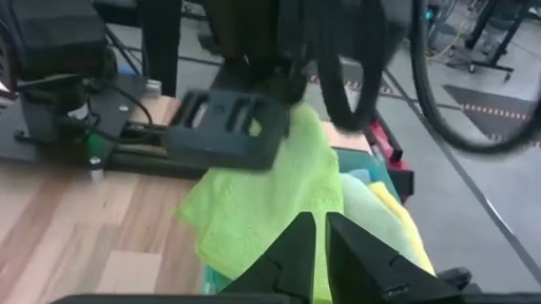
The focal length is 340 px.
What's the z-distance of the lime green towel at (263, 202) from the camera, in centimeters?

around 28.0 centimeters

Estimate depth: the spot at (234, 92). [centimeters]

around 16.8 centimeters

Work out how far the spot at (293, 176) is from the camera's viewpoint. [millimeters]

around 295 millimeters

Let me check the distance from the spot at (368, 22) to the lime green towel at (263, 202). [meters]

around 0.162 meters

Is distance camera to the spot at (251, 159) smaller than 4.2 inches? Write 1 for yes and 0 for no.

0

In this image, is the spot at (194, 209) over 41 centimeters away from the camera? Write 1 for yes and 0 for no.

0

